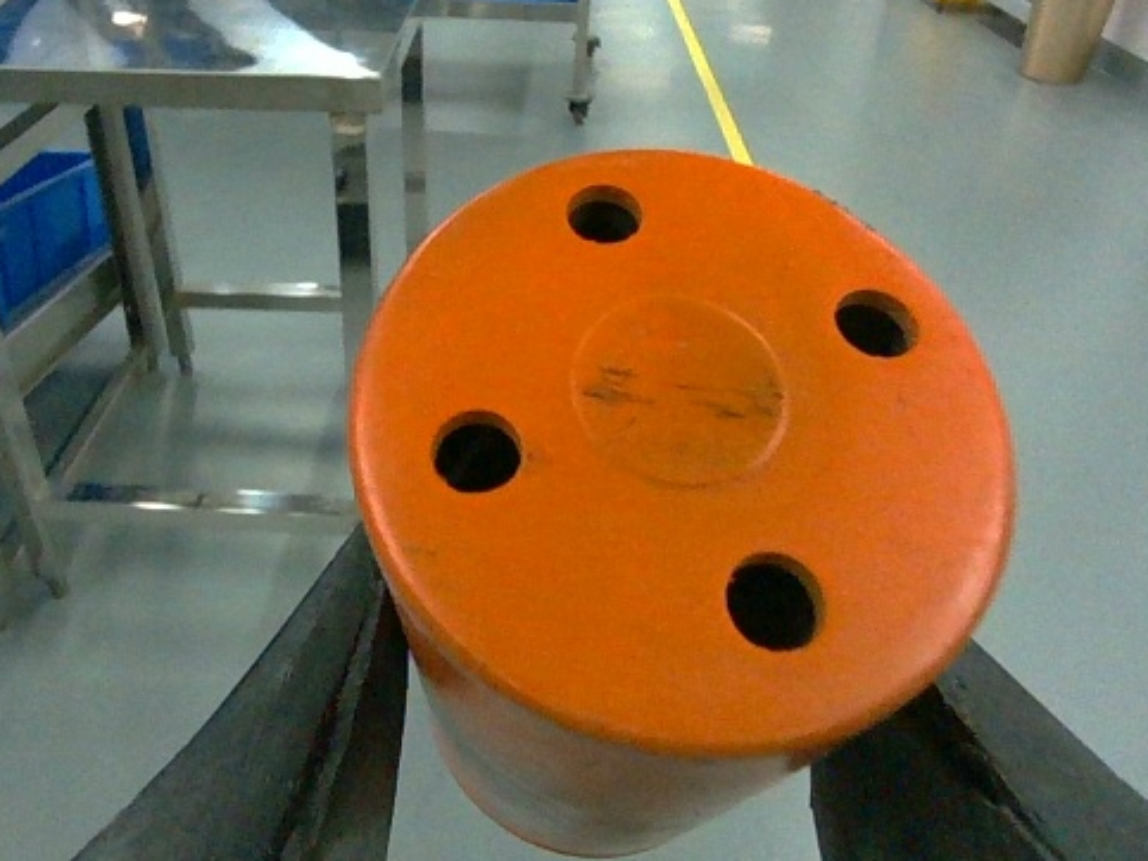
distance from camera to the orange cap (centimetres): 6.3
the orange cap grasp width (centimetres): 4.4
